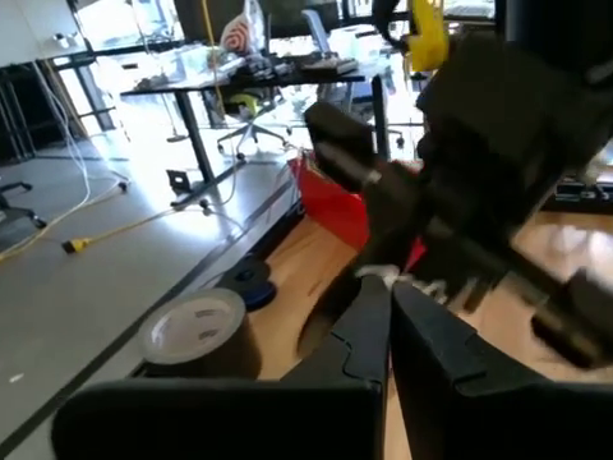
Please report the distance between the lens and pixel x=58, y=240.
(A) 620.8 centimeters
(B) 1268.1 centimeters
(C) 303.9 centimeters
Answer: C
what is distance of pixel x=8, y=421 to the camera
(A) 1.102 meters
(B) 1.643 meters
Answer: B
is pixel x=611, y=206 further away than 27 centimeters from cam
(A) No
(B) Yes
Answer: B
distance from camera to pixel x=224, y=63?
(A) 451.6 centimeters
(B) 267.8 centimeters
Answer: B
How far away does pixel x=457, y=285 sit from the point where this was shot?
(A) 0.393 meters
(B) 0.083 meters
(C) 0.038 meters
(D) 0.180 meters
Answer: D
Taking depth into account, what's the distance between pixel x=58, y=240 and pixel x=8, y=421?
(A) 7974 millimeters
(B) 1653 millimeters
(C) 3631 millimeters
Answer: B
